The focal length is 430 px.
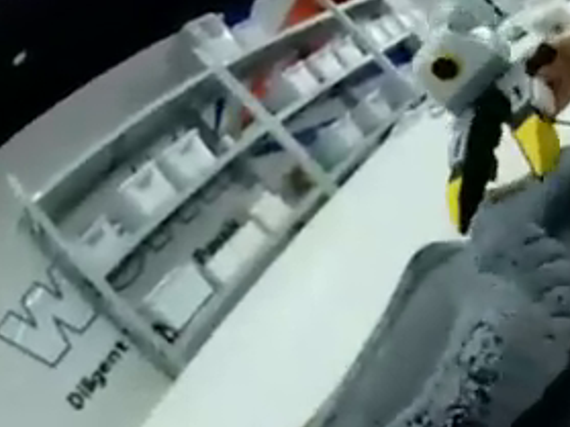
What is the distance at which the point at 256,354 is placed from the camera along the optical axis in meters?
0.681

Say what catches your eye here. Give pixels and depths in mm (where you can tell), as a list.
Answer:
- towel [481,342]
- shelving [235,150]: 2649 mm

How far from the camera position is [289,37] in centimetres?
341.1

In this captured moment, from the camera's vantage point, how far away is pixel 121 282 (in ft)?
8.782

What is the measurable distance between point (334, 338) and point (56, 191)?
86.48 inches

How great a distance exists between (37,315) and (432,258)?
270.1cm

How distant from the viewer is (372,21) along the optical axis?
409.5 cm

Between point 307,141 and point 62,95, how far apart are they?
211.8 centimetres

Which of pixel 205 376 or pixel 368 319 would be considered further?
pixel 205 376

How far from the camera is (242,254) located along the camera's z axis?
2.769 meters

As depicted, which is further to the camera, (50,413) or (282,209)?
(282,209)

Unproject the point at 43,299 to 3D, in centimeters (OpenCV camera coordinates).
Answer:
(-157.2, 46.1, 245.1)

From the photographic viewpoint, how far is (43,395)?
221.6 centimetres

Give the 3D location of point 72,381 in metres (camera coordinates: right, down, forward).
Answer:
(-1.371, 0.956, 2.339)

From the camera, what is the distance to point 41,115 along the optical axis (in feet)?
9.389

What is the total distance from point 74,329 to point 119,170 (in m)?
1.123

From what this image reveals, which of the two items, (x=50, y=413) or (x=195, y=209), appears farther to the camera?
(x=195, y=209)

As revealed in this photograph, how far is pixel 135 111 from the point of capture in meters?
3.206
